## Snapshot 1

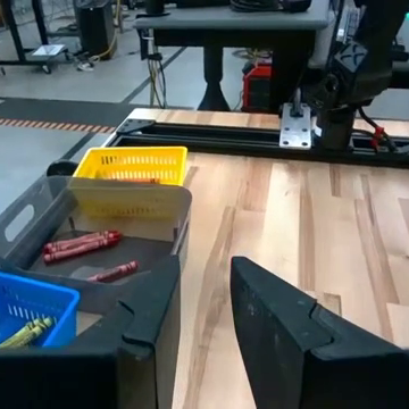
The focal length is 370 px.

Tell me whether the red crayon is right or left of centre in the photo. left
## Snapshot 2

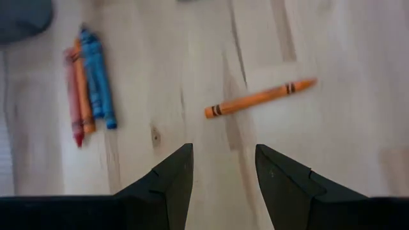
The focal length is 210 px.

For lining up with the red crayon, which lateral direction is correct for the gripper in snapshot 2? left
